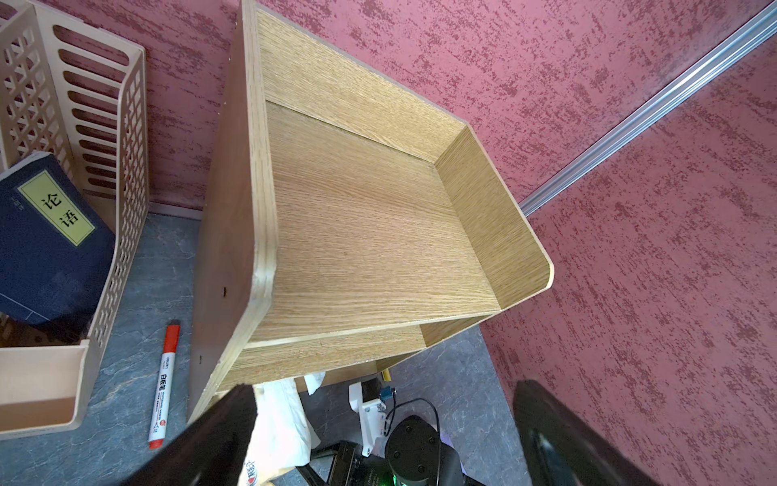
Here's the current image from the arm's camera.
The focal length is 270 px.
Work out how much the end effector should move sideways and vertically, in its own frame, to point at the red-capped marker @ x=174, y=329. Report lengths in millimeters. Go 314 mm to the left and 206 mm down.
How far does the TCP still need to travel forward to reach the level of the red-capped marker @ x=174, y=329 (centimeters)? Around 24.4 cm to go.
